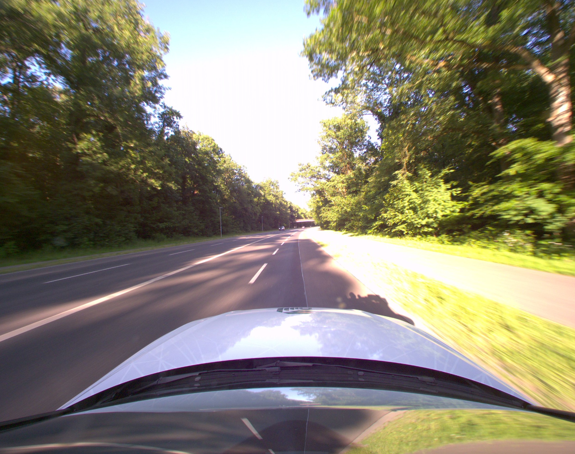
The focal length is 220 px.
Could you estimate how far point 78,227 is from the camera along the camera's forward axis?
51.1 feet

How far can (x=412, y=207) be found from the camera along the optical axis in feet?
51.1

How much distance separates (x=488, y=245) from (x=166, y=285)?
12.9 m

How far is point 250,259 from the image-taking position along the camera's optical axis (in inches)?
406

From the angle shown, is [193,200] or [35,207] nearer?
[35,207]

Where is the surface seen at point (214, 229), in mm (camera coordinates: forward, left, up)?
(41288, 14824, -780)

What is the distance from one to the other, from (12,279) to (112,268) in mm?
2405

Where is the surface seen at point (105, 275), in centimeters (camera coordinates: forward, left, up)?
(711, 614, -162)

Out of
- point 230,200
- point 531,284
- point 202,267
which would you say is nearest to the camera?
point 531,284

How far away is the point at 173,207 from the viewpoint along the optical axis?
29610 mm

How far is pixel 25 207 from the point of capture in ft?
41.1

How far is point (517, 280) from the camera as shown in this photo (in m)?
5.38

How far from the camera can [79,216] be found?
52.4 ft

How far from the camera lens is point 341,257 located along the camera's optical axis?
411 inches

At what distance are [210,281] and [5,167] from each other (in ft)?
44.7

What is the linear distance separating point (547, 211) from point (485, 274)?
13.4 ft

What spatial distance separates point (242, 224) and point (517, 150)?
54105 mm

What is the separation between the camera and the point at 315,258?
10.4 meters

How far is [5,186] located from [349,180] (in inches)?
1375

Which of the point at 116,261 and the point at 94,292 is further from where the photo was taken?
the point at 116,261

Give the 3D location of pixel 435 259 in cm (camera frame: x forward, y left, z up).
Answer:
(874, -586, -135)

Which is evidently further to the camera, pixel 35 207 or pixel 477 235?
pixel 35 207

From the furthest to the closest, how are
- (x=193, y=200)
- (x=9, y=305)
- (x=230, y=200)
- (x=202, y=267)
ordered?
(x=230, y=200)
(x=193, y=200)
(x=202, y=267)
(x=9, y=305)
